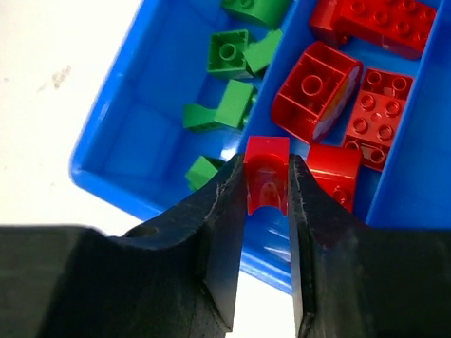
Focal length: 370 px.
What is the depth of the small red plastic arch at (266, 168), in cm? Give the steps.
True size ≈ 2.9 cm
Edge pixels: (266, 137), (266, 206)
Size in the image = 206 - 137 = 69 px
Depth = focal length * true size / size in the image = 370 * 2.9 / 69 = 15.6 cm
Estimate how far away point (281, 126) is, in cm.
24.4
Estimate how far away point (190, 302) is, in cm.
7.4
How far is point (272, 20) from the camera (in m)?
0.29
